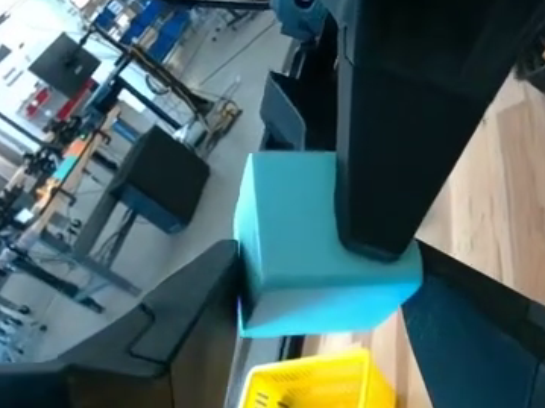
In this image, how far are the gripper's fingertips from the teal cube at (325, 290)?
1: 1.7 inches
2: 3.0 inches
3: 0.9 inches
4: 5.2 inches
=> 3
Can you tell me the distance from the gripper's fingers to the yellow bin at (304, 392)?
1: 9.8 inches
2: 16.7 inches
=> 2
